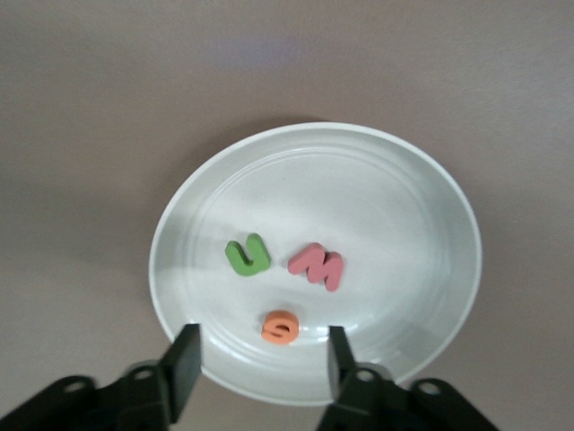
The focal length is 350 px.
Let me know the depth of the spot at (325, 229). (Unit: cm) 21.9 cm
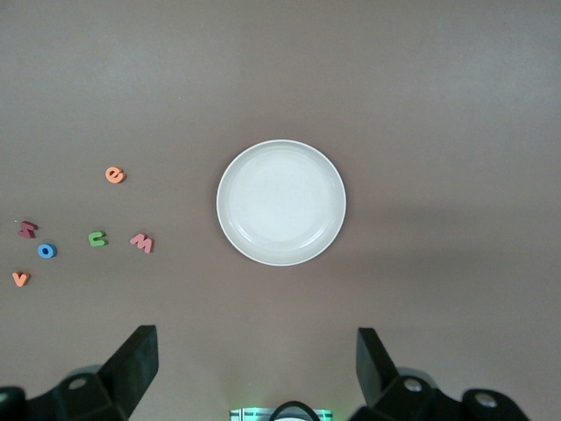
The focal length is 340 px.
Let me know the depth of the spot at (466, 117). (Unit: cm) 51.4 cm
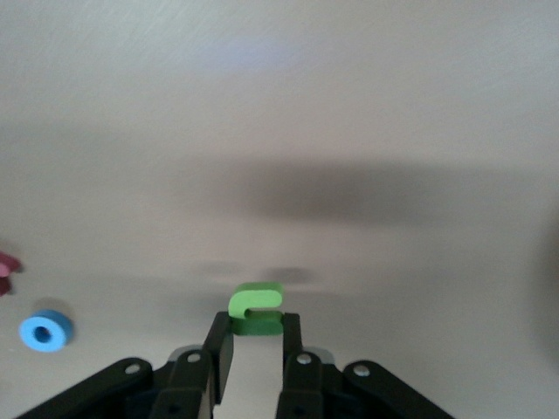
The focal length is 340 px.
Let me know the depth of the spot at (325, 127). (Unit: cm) 16.4 cm
